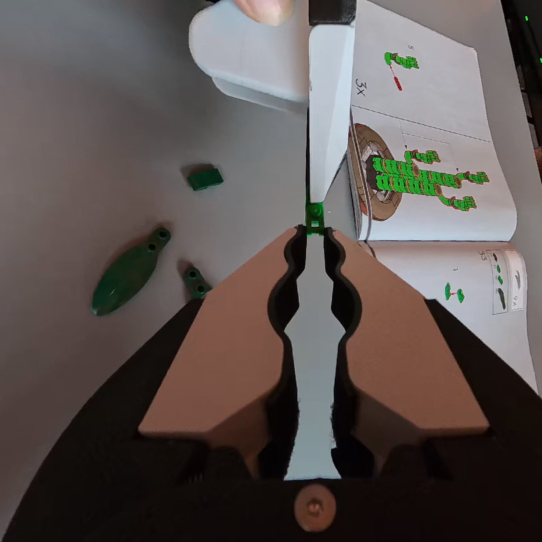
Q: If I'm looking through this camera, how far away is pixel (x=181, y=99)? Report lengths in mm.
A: 195 mm.
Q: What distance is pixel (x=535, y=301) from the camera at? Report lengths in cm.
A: 30.0 cm, roughly.
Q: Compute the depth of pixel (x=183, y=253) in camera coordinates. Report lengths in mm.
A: I'd say 183 mm.
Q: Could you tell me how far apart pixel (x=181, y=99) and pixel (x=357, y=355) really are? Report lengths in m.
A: 0.174 m
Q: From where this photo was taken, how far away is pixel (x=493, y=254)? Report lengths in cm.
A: It's 27.2 cm away.
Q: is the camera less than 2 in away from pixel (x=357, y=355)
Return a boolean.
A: false
